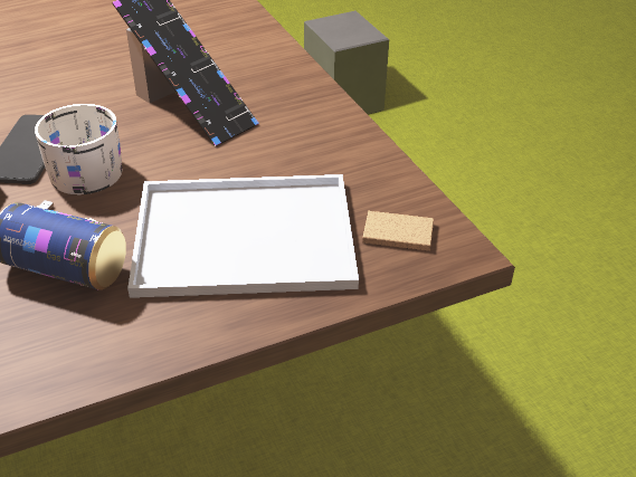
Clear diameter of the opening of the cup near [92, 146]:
8.6 centimeters
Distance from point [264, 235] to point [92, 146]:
21.9 centimeters
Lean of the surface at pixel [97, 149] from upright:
0°
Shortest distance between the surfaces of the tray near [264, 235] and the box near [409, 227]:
1.2 centimeters
